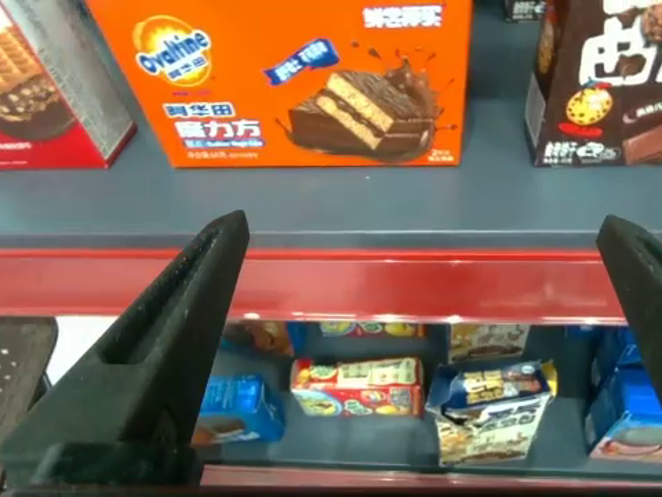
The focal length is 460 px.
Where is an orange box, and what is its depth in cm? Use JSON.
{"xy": [279, 83], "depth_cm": 22.5}
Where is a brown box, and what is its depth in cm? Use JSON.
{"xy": [643, 61], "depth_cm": 21.2}
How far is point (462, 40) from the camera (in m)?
0.205
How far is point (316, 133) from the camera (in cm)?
24.6
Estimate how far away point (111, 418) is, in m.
0.068
